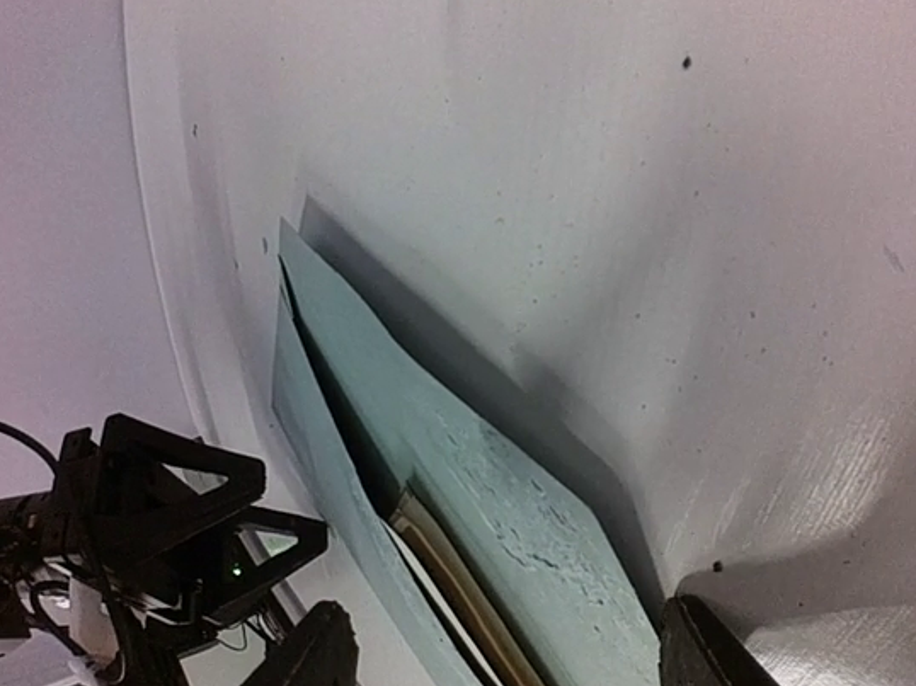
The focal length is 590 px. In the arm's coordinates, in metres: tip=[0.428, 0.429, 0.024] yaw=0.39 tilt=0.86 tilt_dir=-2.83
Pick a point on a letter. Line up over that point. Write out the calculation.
Letter: at (474, 606)
Spot straight below the gripper: (597, 570)
Gap right in the image ≈ -0.036 m
Gap up in the image ≈ -0.040 m
Image right, in the arm's axes = (cos(yaw), sin(yaw)) = (cos(0.39), sin(0.39)) = (0.925, 0.380)
Image up, in the arm's axes = (-sin(yaw), cos(yaw)) = (-0.380, 0.925)
Move = gap right * image right + gap up * image up = -0.036 * (0.925, 0.380) + (-0.040) * (-0.380, 0.925) = (-0.018, -0.051) m
Goal = tip + move = (0.428, 0.429) + (-0.018, -0.051) = (0.410, 0.378) m
Length of the move = sqrt((-0.018)^2 + (-0.051)^2) = 0.054 m
Lined up to begin with (within 0.02 m)? 0.054 >= 0.02, so no
